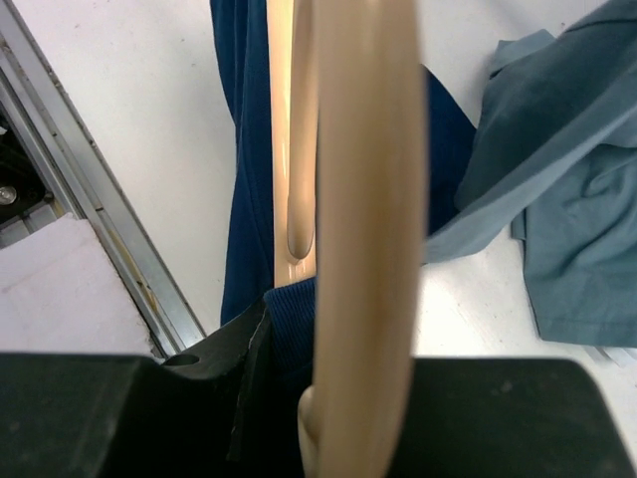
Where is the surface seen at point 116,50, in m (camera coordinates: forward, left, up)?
(0.429, 0.225, 0.217)

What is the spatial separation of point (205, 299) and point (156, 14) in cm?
33.0

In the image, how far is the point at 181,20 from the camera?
44.0cm

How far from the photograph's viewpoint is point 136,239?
1.289 ft

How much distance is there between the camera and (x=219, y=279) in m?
0.383

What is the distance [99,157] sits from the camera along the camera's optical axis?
0.412 metres

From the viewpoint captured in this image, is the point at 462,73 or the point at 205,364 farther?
the point at 462,73

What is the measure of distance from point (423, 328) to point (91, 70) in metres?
0.448

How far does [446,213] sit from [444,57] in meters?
0.192

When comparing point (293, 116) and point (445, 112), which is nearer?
point (293, 116)

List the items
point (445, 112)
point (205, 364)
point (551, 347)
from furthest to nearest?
point (445, 112)
point (551, 347)
point (205, 364)

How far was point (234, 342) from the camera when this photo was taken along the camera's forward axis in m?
0.086

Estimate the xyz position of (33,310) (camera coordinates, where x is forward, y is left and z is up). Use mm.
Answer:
(370, 274, -63)

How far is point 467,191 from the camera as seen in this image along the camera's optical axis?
363 millimetres

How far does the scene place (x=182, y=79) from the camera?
0.425 metres

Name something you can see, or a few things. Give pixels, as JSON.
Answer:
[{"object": "wooden hanger", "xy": [362, 198]}]

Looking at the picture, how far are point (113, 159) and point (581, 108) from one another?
16.03 inches

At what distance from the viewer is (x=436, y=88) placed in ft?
1.406
